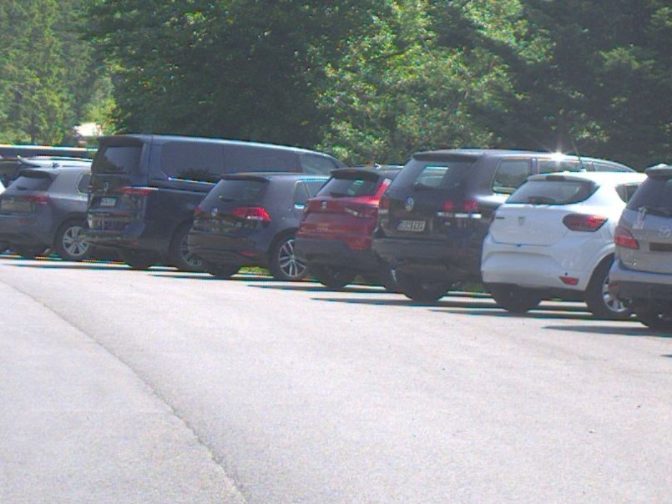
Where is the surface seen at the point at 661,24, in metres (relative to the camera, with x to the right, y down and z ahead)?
(4.88, -3.39, 43.08)

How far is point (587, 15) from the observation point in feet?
143

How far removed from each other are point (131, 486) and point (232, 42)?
37279mm

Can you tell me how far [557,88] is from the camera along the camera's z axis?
43.0m

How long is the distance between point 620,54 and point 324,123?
5428 millimetres

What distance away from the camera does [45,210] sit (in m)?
42.7

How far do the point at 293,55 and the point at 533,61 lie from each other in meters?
7.47

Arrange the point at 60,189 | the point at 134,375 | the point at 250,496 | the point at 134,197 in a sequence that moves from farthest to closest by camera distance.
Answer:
the point at 60,189, the point at 134,197, the point at 134,375, the point at 250,496

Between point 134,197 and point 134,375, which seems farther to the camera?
point 134,197

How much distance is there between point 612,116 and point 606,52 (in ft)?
11.1

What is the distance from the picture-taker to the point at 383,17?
4937 cm

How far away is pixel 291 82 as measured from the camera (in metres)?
50.3

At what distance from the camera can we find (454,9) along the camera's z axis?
5135 cm

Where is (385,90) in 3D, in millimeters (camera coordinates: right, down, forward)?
(833, -2729, 48727)

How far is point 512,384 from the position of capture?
1861cm

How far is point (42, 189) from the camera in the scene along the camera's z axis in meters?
42.9

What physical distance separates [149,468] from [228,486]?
0.78 meters

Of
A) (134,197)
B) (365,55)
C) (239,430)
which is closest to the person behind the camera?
(239,430)

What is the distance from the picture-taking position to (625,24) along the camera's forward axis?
42.5 metres

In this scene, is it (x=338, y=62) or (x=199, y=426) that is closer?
(x=199, y=426)

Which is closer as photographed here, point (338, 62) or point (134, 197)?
point (134, 197)

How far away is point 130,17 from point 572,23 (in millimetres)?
19165

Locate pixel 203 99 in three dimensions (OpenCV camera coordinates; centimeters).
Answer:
(-239, -272, 5148)
